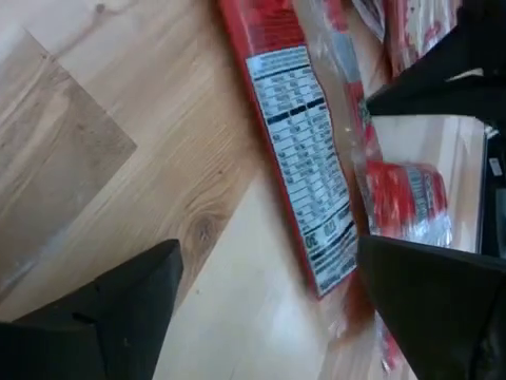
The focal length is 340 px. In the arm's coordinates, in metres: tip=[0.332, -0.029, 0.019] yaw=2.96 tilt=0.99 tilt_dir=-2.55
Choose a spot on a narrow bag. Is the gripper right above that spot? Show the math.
Narrow bag: pixel (299, 158)
Going straight down, the gripper lands at: (224, 256)
Offset right in the picture ≈ 0.029 m
Offset up in the picture ≈ 0.041 m
Picture right, in the arm's axes = (cos(yaw), sin(yaw)) = (cos(2.96), sin(2.96)) = (-0.984, 0.181)
Picture up, in the arm's axes = (-sin(yaw), cos(yaw)) = (-0.181, -0.984)
Move = offset right × picture right + offset up × picture up = 0.029 × (-0.984, 0.181) + 0.041 × (-0.181, -0.984) = (-0.036, -0.035) m
Goal = tip + move = (0.332, -0.029) + (-0.036, -0.035) = (0.296, -0.064) m
Distance to move = √((-0.036)² + (-0.035)²) = 0.050 m
Lined up (within 0.02 m)? 0.050 ≥ 0.02, so no
